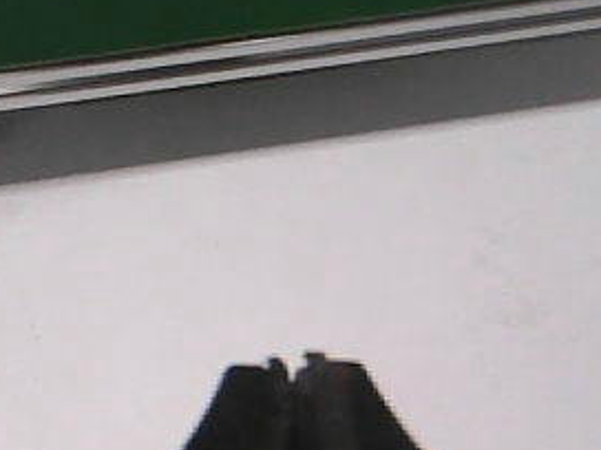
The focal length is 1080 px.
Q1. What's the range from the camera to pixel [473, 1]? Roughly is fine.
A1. ~335 mm

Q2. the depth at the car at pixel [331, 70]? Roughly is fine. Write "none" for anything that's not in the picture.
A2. none

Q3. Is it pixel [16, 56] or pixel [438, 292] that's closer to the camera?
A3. pixel [16, 56]

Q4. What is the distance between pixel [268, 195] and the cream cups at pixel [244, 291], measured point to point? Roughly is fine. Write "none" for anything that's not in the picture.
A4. none

